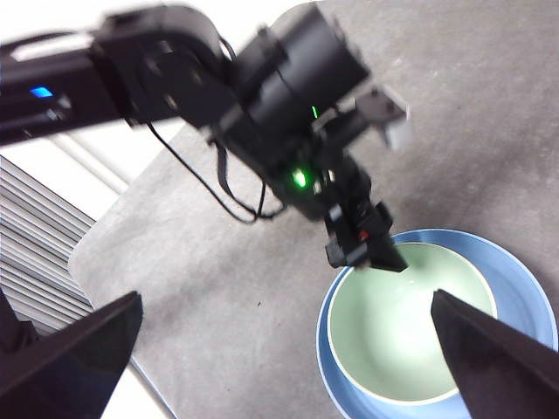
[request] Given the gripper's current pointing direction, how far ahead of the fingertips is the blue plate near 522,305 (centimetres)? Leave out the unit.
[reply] 17.3
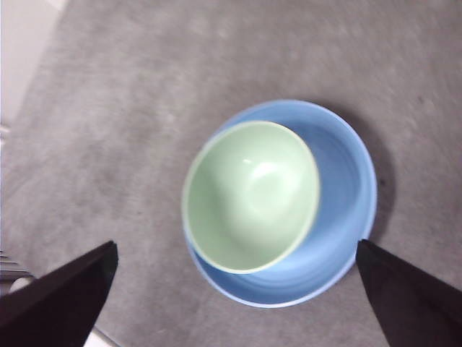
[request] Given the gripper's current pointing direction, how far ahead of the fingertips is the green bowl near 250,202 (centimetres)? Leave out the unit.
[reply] 20.9
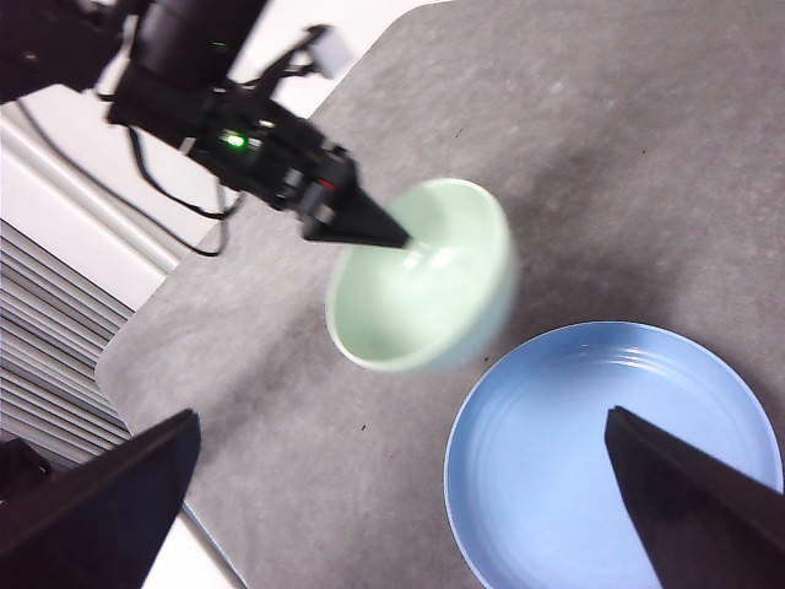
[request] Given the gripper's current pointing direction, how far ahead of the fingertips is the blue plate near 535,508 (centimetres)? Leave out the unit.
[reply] 18.1
